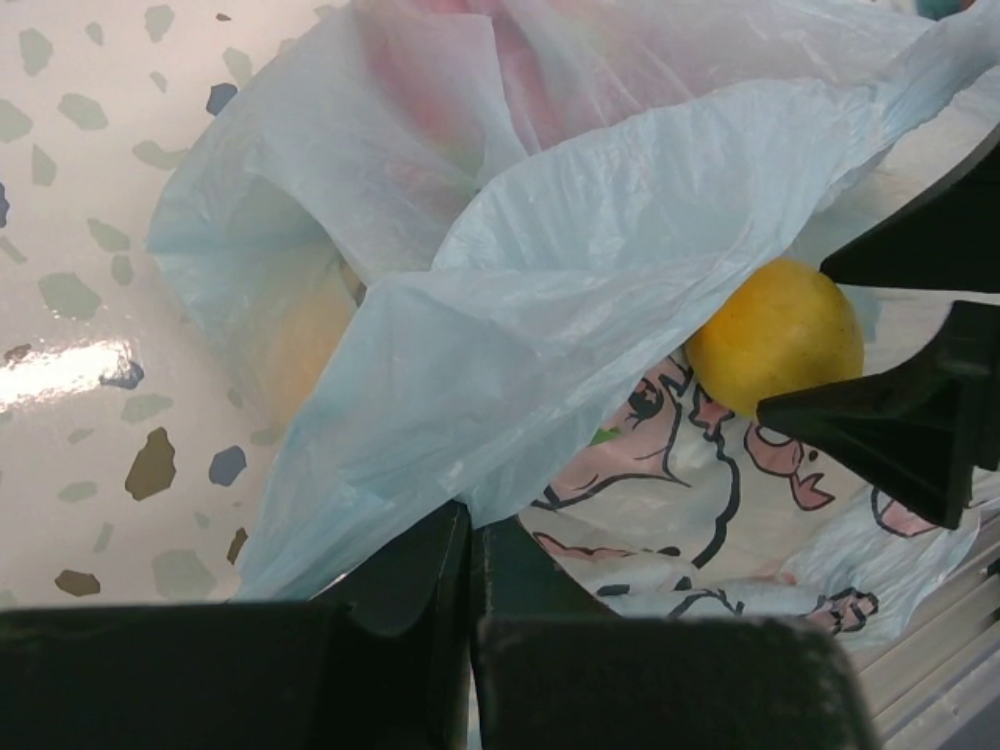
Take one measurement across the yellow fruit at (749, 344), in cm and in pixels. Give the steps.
Actual size ~ 7.3 cm
Opposite edges: (694, 366), (850, 305)
Size in the image = sqrt((850 - 694)**2 + (366 - 305)**2) = 168 px
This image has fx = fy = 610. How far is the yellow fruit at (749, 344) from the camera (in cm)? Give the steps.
Distance from the camera = focal length * actual size / size in the image = 610 * 7.3 / 168 = 26.5 cm
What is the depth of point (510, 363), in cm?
11.5
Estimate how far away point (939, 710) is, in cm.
37.9
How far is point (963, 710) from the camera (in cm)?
38.8
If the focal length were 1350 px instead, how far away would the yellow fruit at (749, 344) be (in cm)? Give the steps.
Distance from the camera = focal length * actual size / size in the image = 1350 * 7.3 / 168 = 58.7 cm
